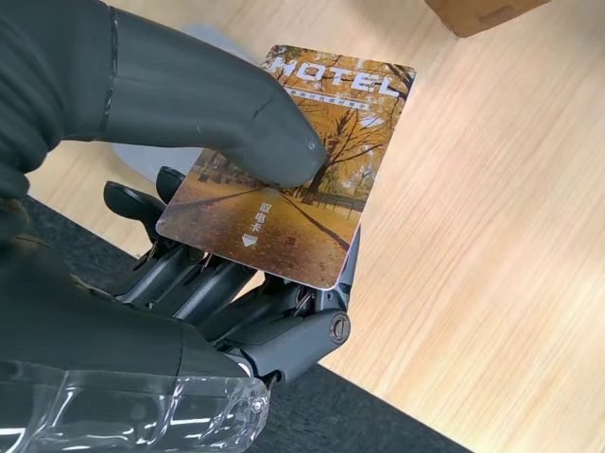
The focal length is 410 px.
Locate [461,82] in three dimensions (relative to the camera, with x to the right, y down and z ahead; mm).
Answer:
(115, -104, 291)

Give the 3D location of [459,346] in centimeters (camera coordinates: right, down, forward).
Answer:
(12.6, 9.6, 32.1)

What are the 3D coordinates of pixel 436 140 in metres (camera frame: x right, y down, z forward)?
(0.096, -0.062, 0.292)

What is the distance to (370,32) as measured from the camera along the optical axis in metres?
0.27

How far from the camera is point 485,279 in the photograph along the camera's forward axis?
0.32m

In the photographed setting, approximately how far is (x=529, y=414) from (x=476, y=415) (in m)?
0.06

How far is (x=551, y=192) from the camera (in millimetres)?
324

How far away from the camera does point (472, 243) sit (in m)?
0.31

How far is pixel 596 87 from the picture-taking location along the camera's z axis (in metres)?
0.32

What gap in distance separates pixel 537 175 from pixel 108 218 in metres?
0.31

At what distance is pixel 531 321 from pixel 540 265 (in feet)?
0.16

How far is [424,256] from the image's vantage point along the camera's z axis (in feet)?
0.99

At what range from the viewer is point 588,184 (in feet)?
1.09

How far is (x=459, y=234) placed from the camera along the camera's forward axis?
1.008ft

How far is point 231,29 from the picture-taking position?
24.6cm

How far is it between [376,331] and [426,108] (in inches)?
6.52

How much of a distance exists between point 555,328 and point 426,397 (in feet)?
0.44

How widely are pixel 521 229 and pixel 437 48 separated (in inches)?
6.14
